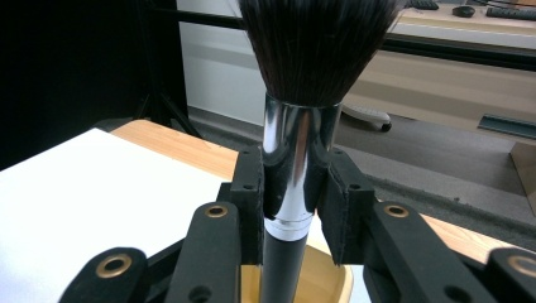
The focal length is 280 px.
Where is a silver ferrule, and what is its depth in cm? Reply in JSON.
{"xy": [298, 125], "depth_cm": 7.6}
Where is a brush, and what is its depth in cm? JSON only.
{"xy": [317, 38], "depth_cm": 5.9}
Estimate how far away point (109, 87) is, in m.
1.269
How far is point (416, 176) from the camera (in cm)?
141.6
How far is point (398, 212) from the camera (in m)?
0.072
